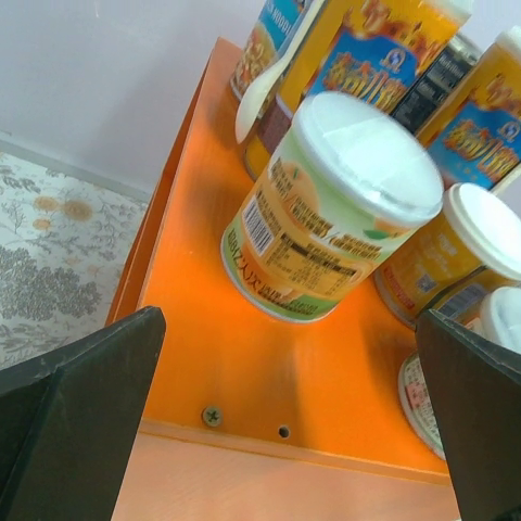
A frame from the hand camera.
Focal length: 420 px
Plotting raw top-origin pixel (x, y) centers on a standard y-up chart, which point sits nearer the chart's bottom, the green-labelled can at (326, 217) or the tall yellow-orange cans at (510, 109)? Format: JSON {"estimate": "the tall yellow-orange cans"}
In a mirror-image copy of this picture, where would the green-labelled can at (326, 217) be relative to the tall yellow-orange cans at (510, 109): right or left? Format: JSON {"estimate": "right"}
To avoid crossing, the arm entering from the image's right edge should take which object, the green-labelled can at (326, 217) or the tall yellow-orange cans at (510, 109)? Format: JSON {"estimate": "the tall yellow-orange cans"}
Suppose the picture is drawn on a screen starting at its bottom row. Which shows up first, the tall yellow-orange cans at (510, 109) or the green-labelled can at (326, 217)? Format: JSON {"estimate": "the green-labelled can"}
